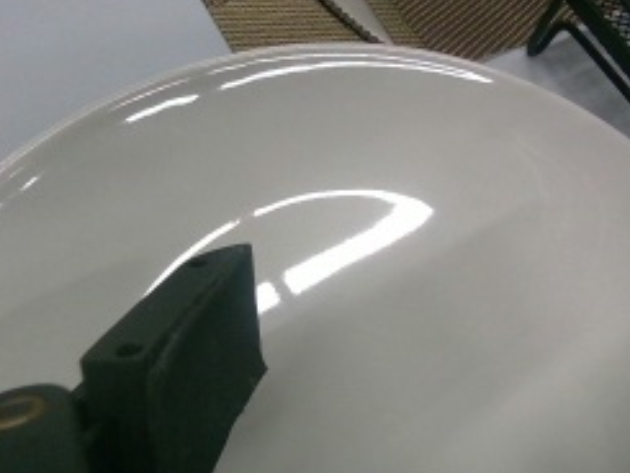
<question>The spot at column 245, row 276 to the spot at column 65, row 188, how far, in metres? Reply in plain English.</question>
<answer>approx 0.057 m</answer>
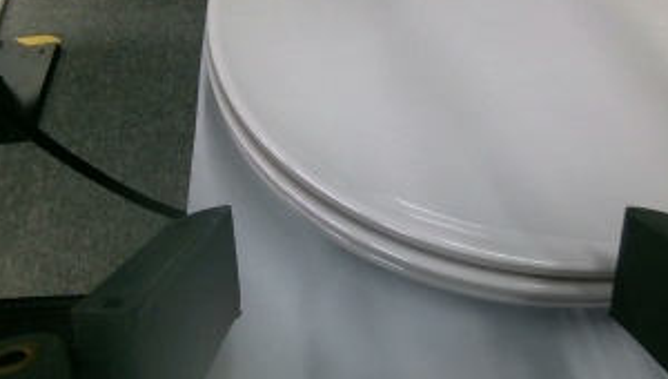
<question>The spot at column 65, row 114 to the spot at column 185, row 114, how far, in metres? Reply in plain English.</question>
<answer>approx 0.271 m</answer>
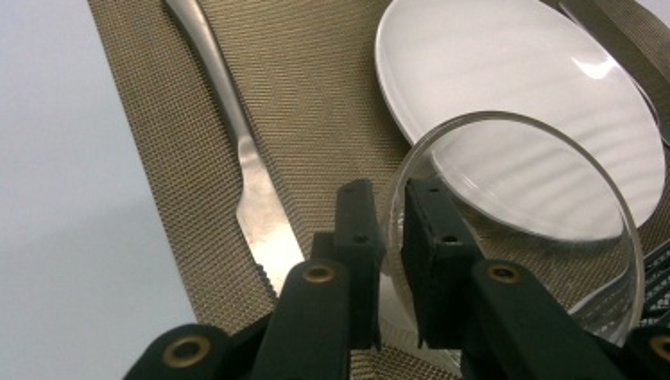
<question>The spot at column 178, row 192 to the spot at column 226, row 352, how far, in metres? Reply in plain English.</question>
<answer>approx 0.125 m</answer>
